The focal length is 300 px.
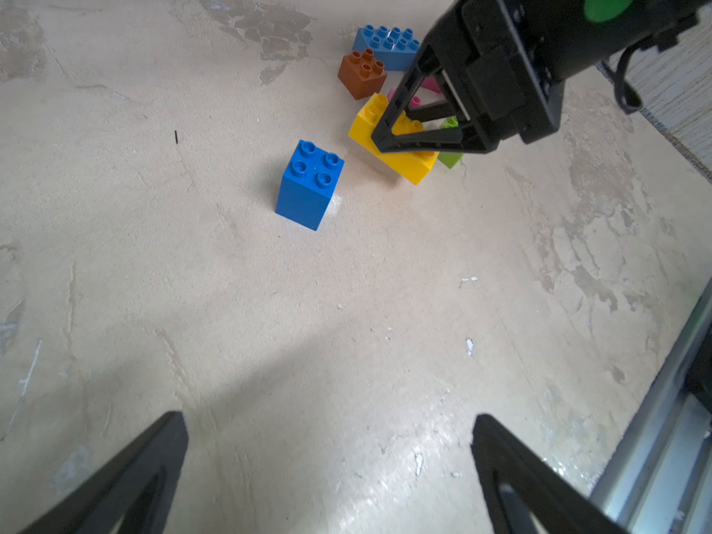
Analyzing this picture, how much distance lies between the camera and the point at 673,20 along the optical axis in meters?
0.12

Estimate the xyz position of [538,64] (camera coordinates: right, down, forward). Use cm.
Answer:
(8.8, -9.2, 15.0)

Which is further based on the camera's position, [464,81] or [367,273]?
[367,273]

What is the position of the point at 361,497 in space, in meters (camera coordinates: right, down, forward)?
(0.002, 0.109, 0.156)

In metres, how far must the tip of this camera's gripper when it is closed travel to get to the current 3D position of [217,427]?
0.08

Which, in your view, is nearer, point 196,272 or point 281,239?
point 196,272

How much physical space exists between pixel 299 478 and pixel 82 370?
4.53 inches

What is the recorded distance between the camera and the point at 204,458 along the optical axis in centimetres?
13.8

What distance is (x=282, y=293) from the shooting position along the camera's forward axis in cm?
18.1

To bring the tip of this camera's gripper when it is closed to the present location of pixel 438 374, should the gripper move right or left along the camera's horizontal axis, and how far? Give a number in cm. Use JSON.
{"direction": "right", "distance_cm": 5.9}

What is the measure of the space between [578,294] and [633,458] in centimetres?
11.1

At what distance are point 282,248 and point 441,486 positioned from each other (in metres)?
0.16

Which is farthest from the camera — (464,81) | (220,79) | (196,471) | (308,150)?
(220,79)

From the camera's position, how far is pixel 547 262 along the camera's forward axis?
275 mm

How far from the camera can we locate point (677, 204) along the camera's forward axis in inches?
15.60

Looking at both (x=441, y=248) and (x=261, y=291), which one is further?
(x=441, y=248)

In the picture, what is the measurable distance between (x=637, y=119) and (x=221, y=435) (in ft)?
2.07

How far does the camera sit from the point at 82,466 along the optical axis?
0.399 feet

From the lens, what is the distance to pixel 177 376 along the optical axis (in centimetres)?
14.6

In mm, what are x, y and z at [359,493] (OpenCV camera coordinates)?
(1, 108, 156)

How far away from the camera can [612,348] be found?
26.1 centimetres

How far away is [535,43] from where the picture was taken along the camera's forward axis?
144 mm

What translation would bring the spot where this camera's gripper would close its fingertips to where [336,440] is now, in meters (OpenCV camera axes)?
(-0.003, 0.038, 0.065)

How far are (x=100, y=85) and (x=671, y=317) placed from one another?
0.51 meters

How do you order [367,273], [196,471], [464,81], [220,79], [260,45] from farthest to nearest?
[260,45], [220,79], [367,273], [464,81], [196,471]

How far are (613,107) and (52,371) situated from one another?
65.8cm

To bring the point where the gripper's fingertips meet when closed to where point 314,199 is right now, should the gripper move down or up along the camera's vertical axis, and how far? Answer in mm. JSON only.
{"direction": "up", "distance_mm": 86}
